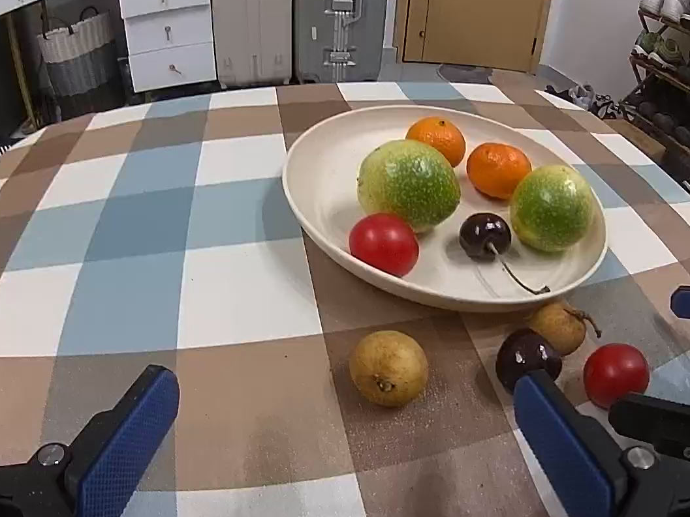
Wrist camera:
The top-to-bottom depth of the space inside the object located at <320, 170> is 1.0in.
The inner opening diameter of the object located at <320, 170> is 7.4in.
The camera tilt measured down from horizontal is 44°.
